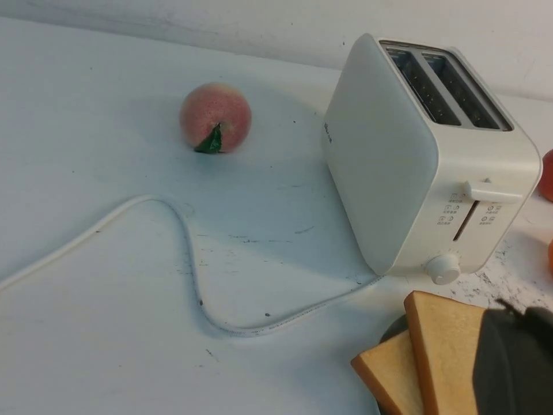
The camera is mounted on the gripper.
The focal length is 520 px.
Judge whether point column 31, row 19 lies more than 30 centimetres away from the camera.

yes

From this vantage point, how far off is point column 167, row 181? Use cm. Roughly is fine. Say it as you would aloud.

fifty-five centimetres

Checking: how far is point column 102, row 74 from my camera right now? Use cm. Roughly is fine. Say it as you would aloud.

sixty-seven centimetres

Work out how far point column 213, row 395 is from the camera's viewpoint. Use cm. Roughly is fine. Say it as you would aloud.

forty centimetres

Distance between point column 132, row 100 and point column 78, row 376 please
Use cm. Roughly is fine. Say it as you would aloud.

thirty-six centimetres

Length of the straight line joining point column 167, row 181 and point column 102, row 74? Use cm. Roughly is fine. Say it as you would aloud.

twenty centimetres

In this picture, how far from the camera is point column 132, row 100? Use cm. Roughly is fine. Say it as you would aloud.

sixty-four centimetres

